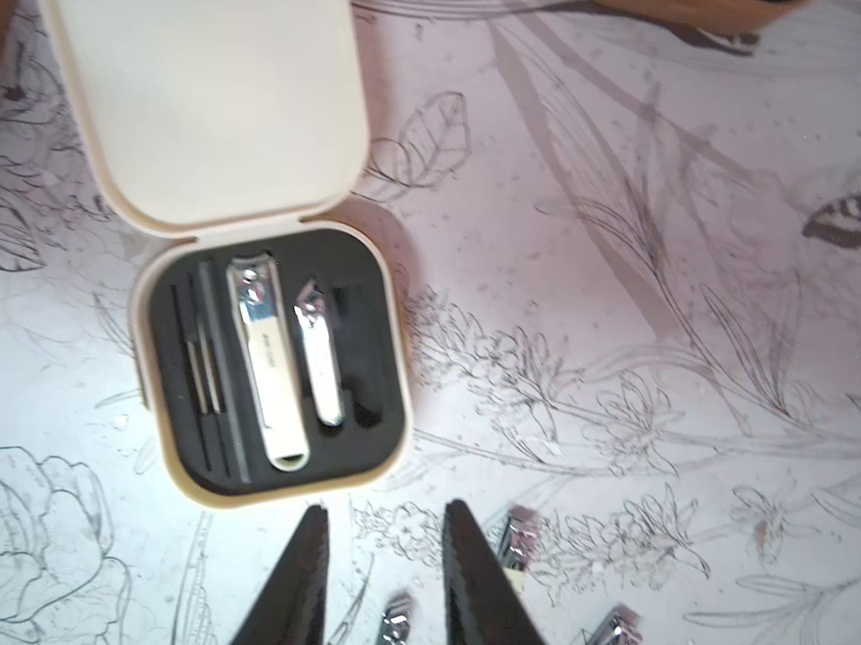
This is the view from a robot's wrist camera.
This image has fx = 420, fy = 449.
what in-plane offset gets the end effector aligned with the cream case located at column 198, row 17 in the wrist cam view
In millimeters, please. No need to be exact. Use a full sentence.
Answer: Move 76 millimeters to the left and 103 millimeters up to align with the cream case.
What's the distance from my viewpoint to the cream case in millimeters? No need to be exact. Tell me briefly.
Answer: The depth is 166 millimeters.
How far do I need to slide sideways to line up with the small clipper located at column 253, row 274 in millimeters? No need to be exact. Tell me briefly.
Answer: My estimate is 56 millimeters to the left.
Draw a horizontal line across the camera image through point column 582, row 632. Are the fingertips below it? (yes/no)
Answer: No.
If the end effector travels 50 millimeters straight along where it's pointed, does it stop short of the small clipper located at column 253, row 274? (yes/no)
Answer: yes
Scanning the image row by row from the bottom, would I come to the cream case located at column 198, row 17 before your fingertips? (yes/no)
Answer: No.
